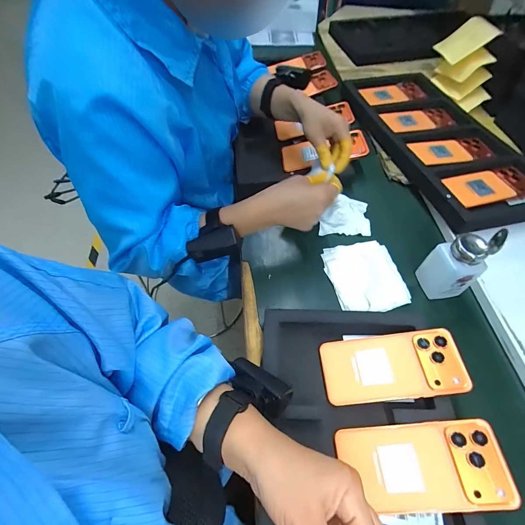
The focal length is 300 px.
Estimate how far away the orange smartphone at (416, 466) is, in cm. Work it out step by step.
Edges: (337, 458), (500, 447)
Real span across the line of sight ≈ 16.9 cm
Span in the image = √((500 - 337)² + (458 - 447)²) = 163 px
Depth = focal length · real span / span in the image = 300 · 16.9 / 163 = 31.1 cm
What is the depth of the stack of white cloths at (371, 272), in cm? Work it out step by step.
Edges: (324, 249), (411, 302)
Real span across the line of sight ≈ 16.0 cm
Span in the image = √((411 - 324)² + (302 - 249)²) = 102 px
Depth = focal length · real span / span in the image = 300 · 16.0 / 102 = 47.1 cm
